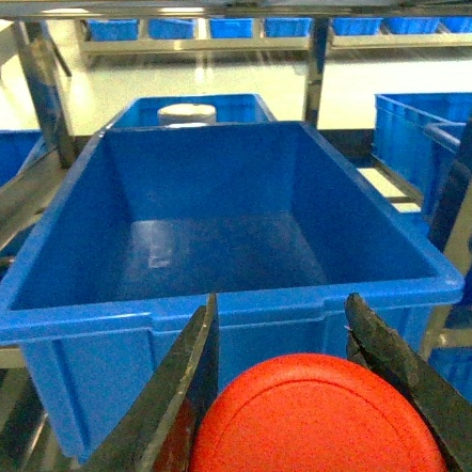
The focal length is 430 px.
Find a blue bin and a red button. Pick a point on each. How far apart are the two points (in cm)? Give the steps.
Blue bin: pixel (244, 108), depth: about 111.2 cm
Red button: pixel (302, 412), depth: about 6.7 cm
Difference in the image plane: about 33.0 cm
Depth difference = 111.2 - 6.7 = 104.5 cm
Distance = sqrt(difference in the image plane^2 + depth difference^2) = sqrt(33.0^2 + 104.5^2) = 109.6 cm
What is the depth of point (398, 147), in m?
1.02
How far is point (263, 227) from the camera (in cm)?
75.6
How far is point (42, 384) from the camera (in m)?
0.33
